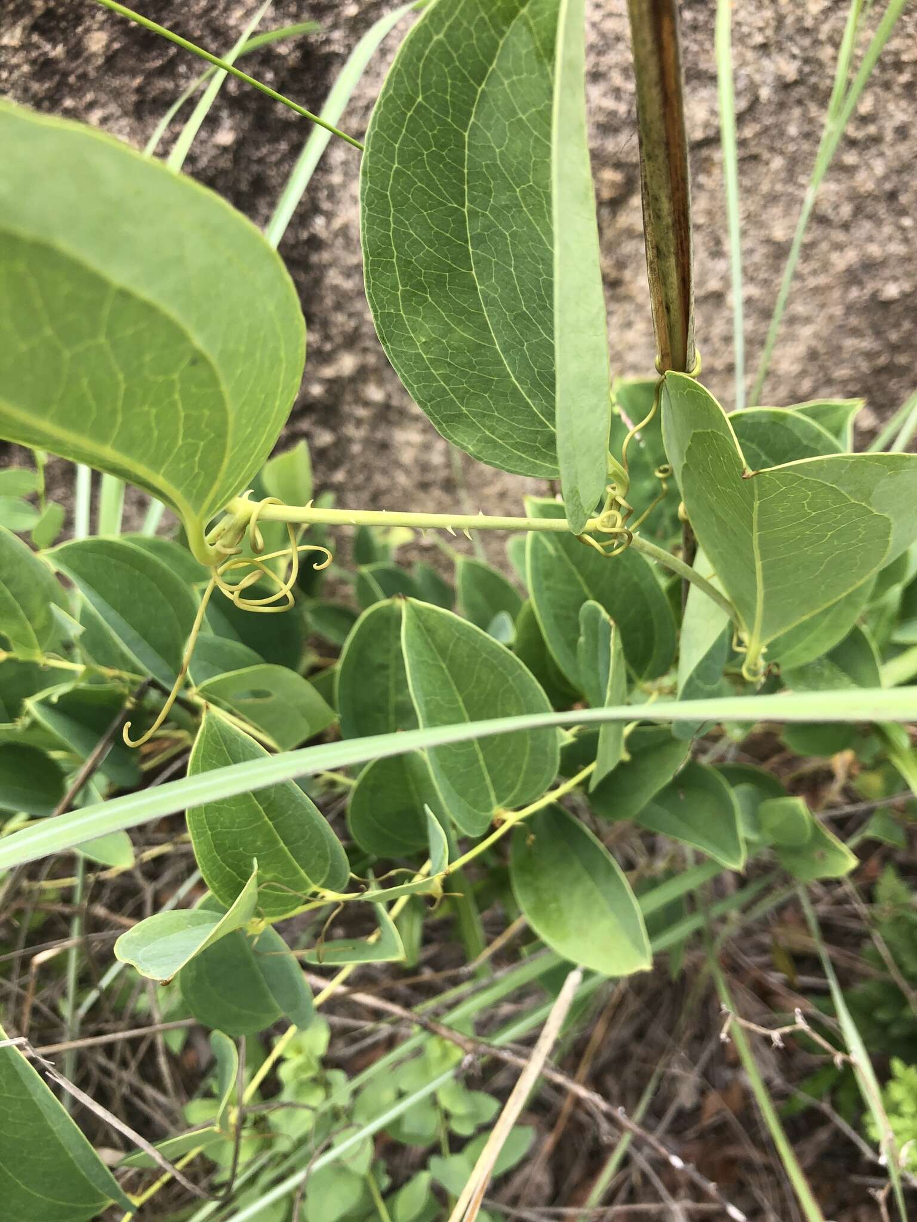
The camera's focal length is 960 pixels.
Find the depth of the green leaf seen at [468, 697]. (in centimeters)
22.6 cm
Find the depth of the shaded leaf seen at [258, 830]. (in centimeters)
20.7 cm
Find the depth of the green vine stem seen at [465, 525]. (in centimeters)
17.6 cm
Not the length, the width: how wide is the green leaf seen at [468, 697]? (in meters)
0.029 m
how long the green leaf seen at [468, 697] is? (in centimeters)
5.1 cm
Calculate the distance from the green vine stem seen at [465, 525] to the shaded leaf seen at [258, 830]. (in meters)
0.083 m
